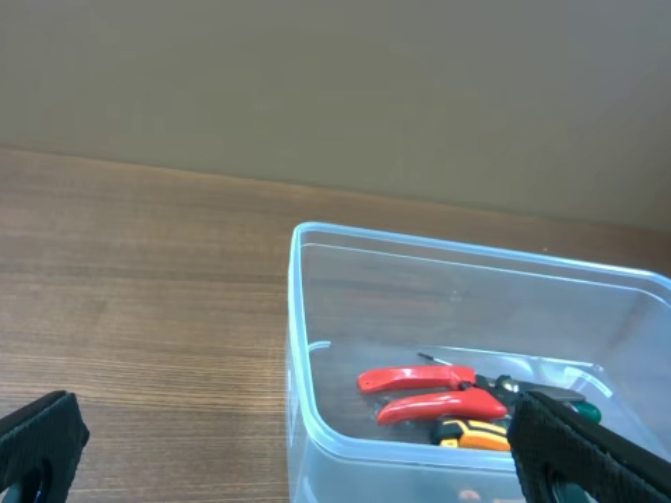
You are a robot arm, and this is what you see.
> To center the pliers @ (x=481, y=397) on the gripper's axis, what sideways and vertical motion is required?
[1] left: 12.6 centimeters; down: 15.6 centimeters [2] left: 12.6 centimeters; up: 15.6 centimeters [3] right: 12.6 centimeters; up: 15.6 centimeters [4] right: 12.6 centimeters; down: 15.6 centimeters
[4]
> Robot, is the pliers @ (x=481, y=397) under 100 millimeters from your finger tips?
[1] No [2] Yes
[1]
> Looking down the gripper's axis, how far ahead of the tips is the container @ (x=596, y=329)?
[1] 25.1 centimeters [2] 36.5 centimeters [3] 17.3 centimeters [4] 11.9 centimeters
[1]
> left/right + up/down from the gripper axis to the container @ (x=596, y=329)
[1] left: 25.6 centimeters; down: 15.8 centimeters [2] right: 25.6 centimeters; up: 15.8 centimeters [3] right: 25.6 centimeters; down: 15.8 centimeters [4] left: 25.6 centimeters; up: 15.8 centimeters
[3]
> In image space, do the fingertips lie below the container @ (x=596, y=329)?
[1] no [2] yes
[2]
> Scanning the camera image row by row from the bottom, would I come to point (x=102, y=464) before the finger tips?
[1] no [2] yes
[2]
